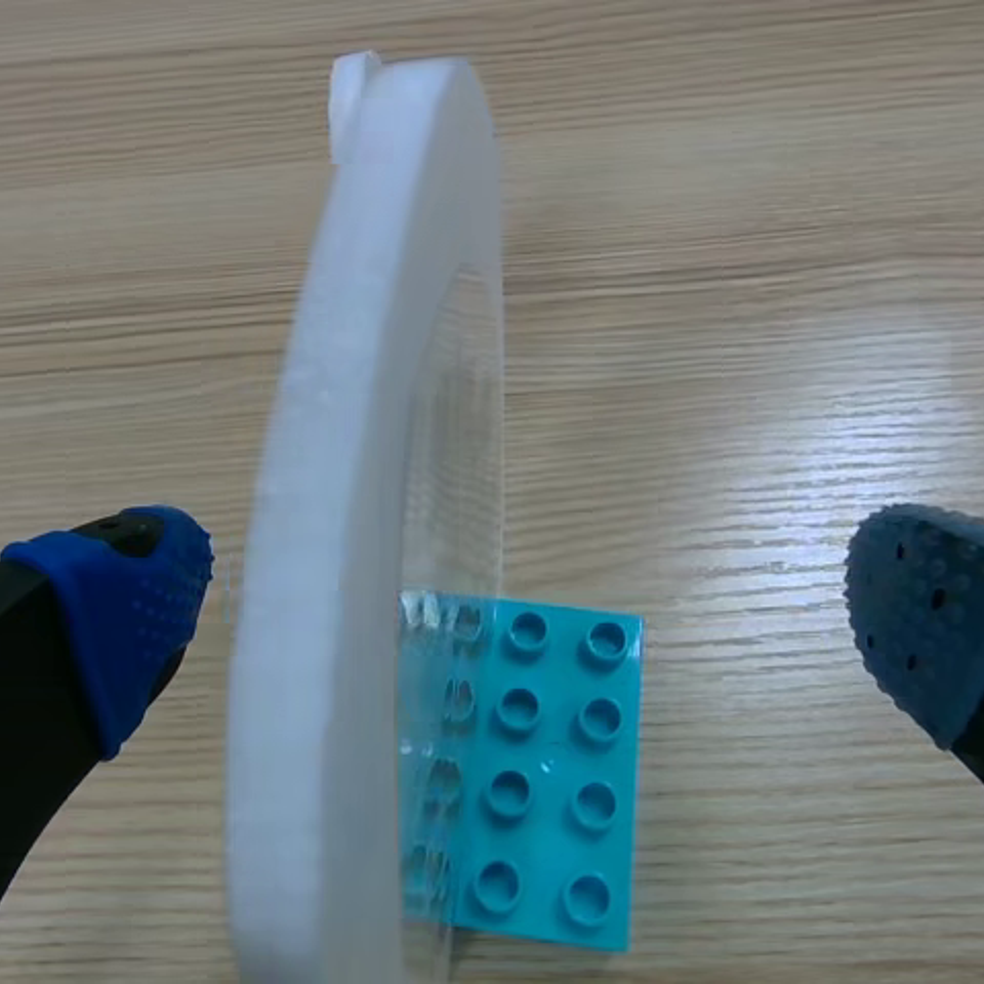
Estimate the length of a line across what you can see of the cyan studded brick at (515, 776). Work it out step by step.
True size ≈ 6.3 cm
Edge pixels: (509, 938), (522, 602)
Apparent size = √((522 − 509)² + (938 − 602)²) = 336 px
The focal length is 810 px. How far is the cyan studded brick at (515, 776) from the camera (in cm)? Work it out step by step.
Depth = focal length × true size / apparent size = 810 × 6.3 / 336 = 15.2 cm
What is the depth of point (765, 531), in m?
0.20
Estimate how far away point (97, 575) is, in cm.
8.7
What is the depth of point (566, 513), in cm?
20.8
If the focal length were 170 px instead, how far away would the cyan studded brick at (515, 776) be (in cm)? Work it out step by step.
Depth = focal length × true size / apparent size = 170 × 6.3 / 336 = 3.2 cm
